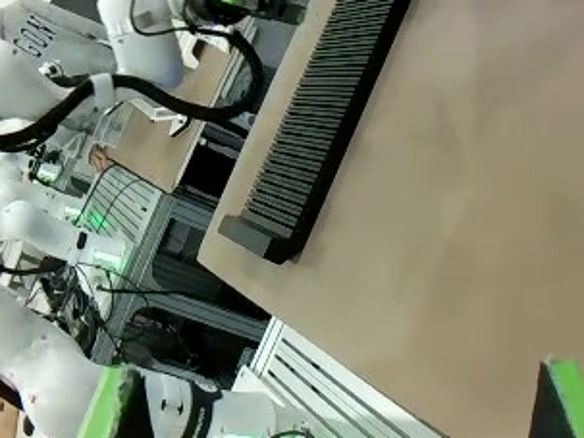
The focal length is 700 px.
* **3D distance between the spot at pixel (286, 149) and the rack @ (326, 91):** 10 centimeters
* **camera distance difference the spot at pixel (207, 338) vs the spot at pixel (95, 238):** 77 centimeters
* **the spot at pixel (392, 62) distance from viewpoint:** 88 centimeters
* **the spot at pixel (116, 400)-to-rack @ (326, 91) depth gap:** 84 centimeters
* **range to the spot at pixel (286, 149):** 100 centimeters
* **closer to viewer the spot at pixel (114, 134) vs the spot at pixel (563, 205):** the spot at pixel (563, 205)
